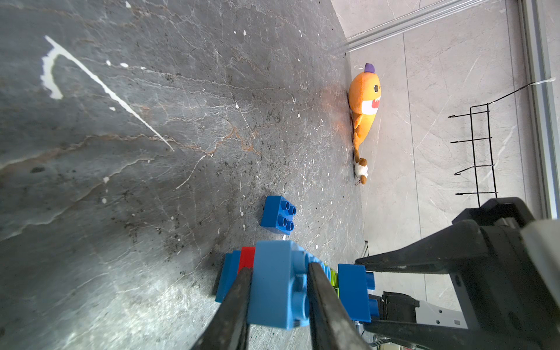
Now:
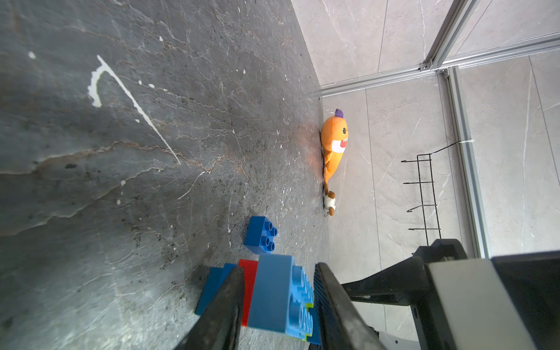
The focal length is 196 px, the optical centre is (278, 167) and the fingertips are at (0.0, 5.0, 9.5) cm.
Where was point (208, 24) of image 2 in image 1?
out of view
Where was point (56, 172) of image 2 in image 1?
[20, 178]
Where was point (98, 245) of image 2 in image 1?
[88, 247]
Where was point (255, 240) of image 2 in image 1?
[271, 221]
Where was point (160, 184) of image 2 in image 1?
[152, 175]
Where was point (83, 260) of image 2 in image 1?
[74, 264]
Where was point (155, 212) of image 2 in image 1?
[150, 205]
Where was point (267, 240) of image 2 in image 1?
[284, 220]
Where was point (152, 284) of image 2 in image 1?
[158, 277]
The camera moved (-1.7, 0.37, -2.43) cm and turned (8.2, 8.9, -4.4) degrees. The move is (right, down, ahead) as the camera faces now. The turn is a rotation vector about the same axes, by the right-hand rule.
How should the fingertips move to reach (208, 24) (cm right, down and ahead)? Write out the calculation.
Same point in image 1: out of view, so can't triangulate
Estimated depth ~ 18.1 cm
Right of the camera ~ -6.5 cm
Down from the camera ~ -12.4 cm
From the fingertips = (right, down, depth) - fingertips = (-6.5, -12.4, 18.1) - (0.0, 5.0, 9.5) = (-6.5, -17.4, 8.6) cm
Between the fingers? no
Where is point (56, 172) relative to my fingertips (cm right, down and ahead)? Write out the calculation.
Same point in image 1: (20, 178)
Lens distortion: small
With the camera's turn undone = (20, 178) rotated by (-8.2, -8.9, 4.4) degrees = (-92, 186)
Shift in x = -92 - 56 = -148 px
Pixels from centre = -92 - 278 = -370 px
Depth = (focal length * move right - pixels from centre * move ahead) / shift = (196 * (-1.7) - (-370) * (-2.43)) / (-148) = (-333.2 - 899.1) / (-148) = -1232.3 / (-148) = 8.3 cm
Right of the camera = (x - centre x) * depth / focal length = (56 - 278) * 8.3 / 196 = -9.4 cm
Down from the camera = (y - centre y) * depth / focal length = (172 - 167) * 8.3 / 196 = 0.2 cm
From the fingertips = (right, down, depth) - fingertips = (-9.4, 0.2, 8.3) - (0.0, 5.0, 9.5) = (-9.4, -4.8, -1.2) cm
Between the fingers? no
